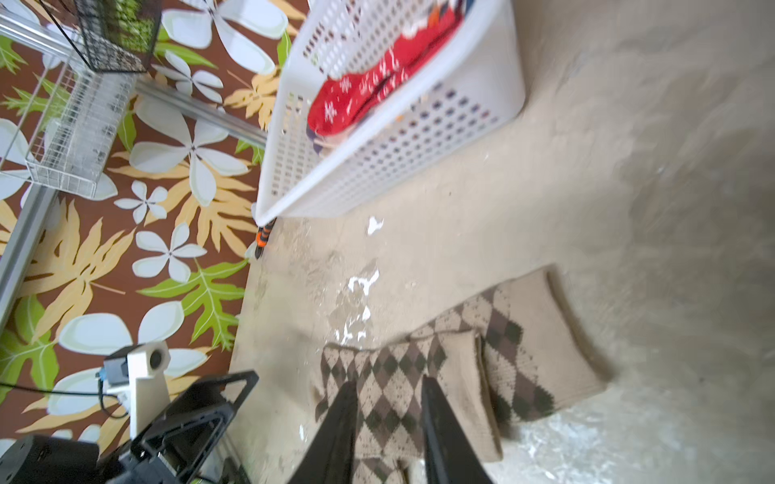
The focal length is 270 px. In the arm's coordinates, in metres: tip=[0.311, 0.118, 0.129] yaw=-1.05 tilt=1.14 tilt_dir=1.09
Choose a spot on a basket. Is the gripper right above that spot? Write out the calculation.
Basket: at (464, 94)
Spot straight below the gripper: (534, 385)
Gap right in the image ~ 0.021 m, ignoring height (the point only appears left of the landing spot because of the viewpoint)
Gap up in the image ~ 0.153 m
Image right, in the arm's axes = (cos(yaw), sin(yaw)) = (cos(-1.05), sin(-1.05)) = (0.498, -0.867)
Image up, in the arm's axes = (-sin(yaw), cos(yaw)) = (0.867, 0.498)
Move = gap right * image right + gap up * image up = 0.021 * (0.498, -0.867) + 0.153 * (0.867, 0.498) = (0.143, 0.058) m
Target = tip + move = (0.311, 0.118) + (0.143, 0.058) = (0.454, 0.176) m
Distance to move = sqrt(0.143**2 + 0.058**2) = 0.154 m
Lined up (within 0.02 m)? 0.154 >= 0.02, so no
